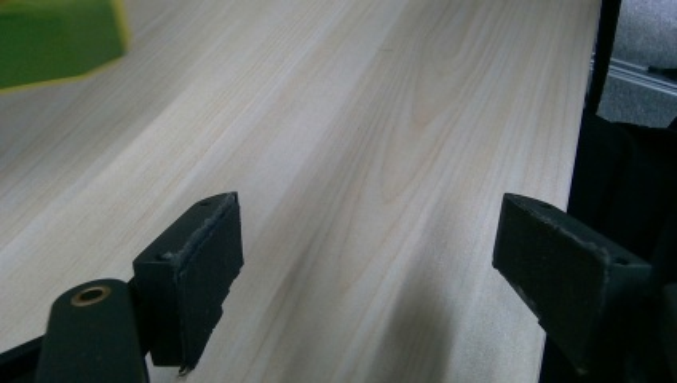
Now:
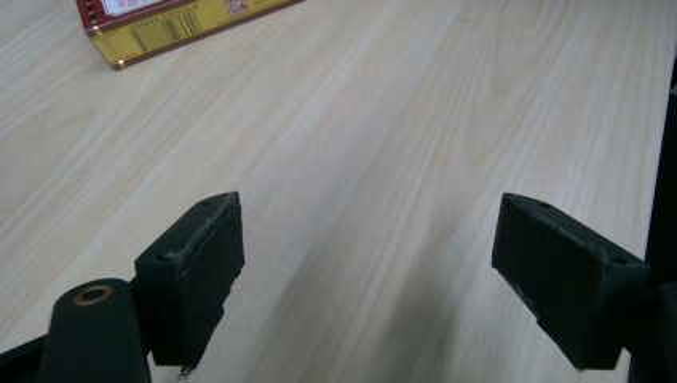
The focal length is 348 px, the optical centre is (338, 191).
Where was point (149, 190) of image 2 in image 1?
[37, 236]
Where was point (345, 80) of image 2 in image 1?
[262, 113]
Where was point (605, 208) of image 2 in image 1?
hidden
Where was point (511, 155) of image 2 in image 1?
[426, 191]
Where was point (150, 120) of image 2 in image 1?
[49, 157]
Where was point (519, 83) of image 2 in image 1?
[438, 115]
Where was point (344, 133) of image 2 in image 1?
[256, 169]
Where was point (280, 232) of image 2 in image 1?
hidden
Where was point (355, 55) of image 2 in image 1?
[274, 86]
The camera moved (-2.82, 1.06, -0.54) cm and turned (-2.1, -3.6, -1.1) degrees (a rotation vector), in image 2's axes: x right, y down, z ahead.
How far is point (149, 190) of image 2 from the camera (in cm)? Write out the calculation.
Same point in image 1: (37, 236)
Lens distortion: small
With the camera's turn undone = (37, 236) rotated by (2.1, 3.6, 1.1) degrees = (74, 216)
Parallax in x = 74 - 149 = -75 px
Pixels from centre = 74 - 338 = -264 px
Depth = (focal length * move right - pixels from centre * move ahead) / parallax = (348 * (-2.82) - (-264) * (-0.54)) / (-75) = (-981.36 - 142.56) / (-75) = -1123.92 / (-75) = 15.0 cm
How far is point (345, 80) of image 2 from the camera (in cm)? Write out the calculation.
Same point in image 1: (262, 113)
Lens distortion: small
With the camera's turn undone = (262, 113) rotated by (2.1, 3.6, 1.1) degrees = (286, 99)
Parallax in x = 286 - 345 = -59 px
Pixels from centre = 286 - 338 = -52 px
Depth = (focal length * move right - pixels from centre * move ahead) / parallax = (348 * (-2.82) - (-52) * (-0.54)) / (-59) = (-981.36 - 28.08) / (-59) = -1009.44 / (-59) = 17.1 cm
